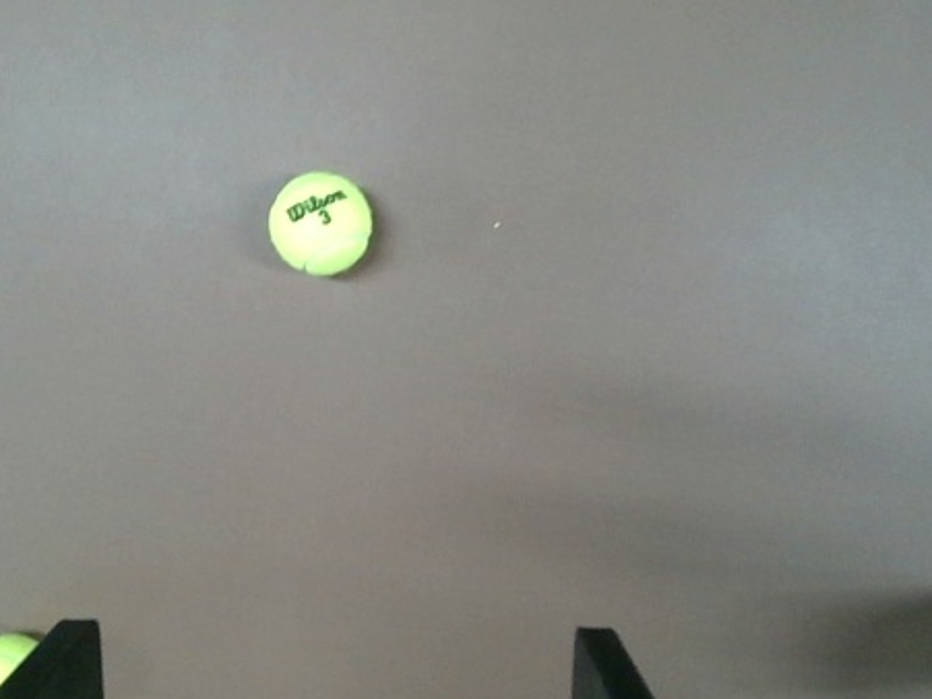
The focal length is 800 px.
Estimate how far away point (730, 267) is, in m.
0.571
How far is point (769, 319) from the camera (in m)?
0.575
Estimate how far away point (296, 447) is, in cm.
60.4
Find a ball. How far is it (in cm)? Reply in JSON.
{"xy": [321, 220], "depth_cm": 51.9}
